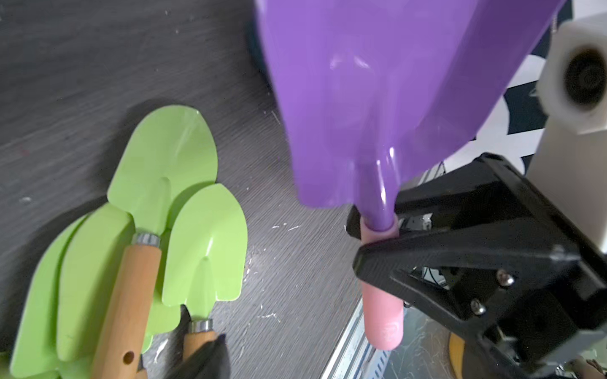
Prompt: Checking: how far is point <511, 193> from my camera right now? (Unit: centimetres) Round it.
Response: 12cm

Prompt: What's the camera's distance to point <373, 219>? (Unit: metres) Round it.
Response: 0.11m

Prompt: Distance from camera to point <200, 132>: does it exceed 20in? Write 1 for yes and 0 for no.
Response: 0

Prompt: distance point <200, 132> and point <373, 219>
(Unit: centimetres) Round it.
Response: 20cm

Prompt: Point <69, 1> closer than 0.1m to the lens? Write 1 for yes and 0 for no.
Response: 0

